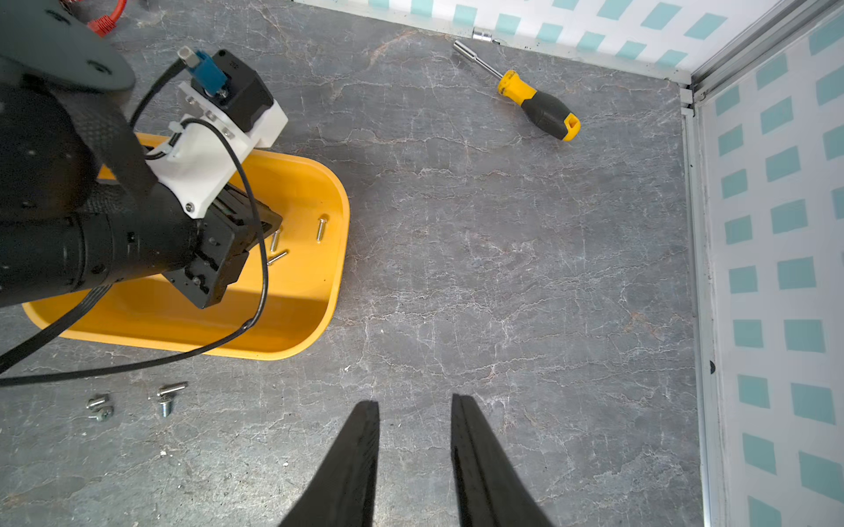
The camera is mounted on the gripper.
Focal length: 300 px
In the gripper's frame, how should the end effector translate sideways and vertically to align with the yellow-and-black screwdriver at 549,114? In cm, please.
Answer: right 15.6 centimetres and up 7.1 centimetres
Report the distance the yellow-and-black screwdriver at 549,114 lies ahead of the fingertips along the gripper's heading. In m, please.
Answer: 0.324 metres
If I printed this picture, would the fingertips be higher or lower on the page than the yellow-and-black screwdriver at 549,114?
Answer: lower
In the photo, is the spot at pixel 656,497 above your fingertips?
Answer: no
